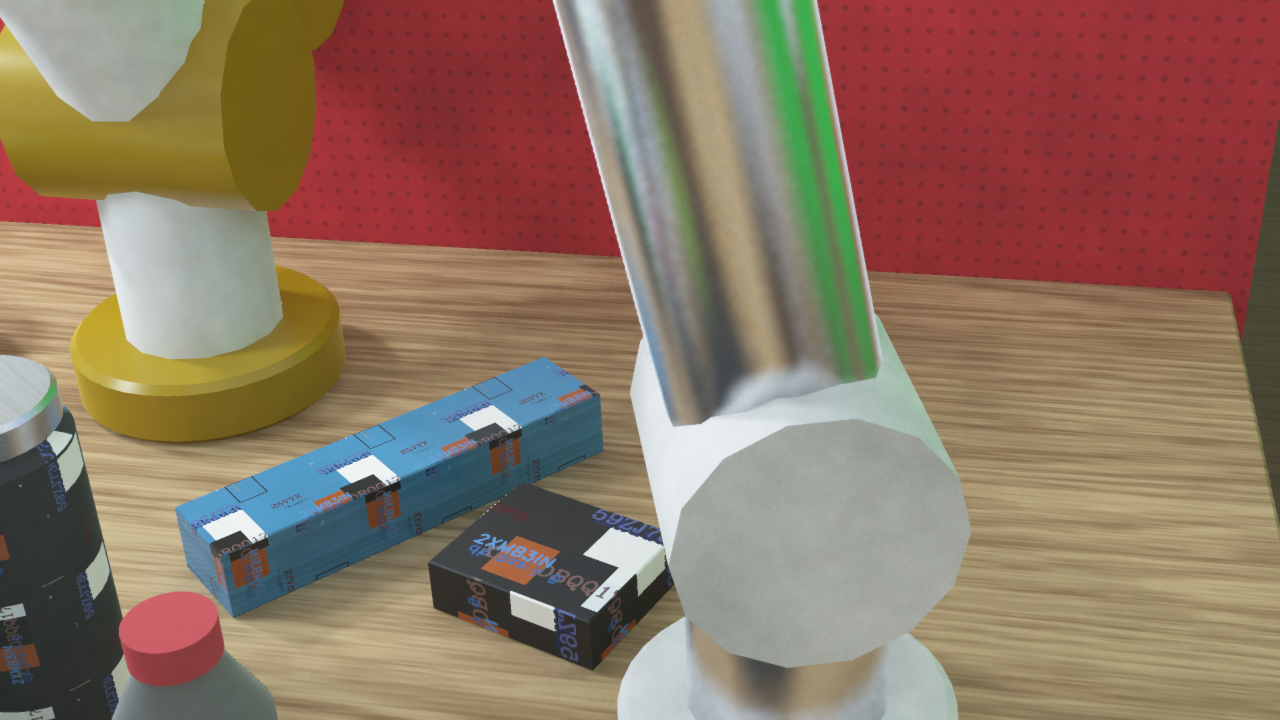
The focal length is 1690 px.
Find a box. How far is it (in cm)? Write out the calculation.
Location: (553, 574)
Edge pixels: (460, 534), (650, 609)
Size in pixels = √((650 - 460)² + (609 - 534)²) = 204 px
Real size ≈ 9.0 cm
Distance from the camera = focal length · real size / size in pixels = 1690 · 9.0 / 204 = 74.6 cm
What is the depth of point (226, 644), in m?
0.726
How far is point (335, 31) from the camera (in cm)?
98.8
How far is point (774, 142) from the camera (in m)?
0.483
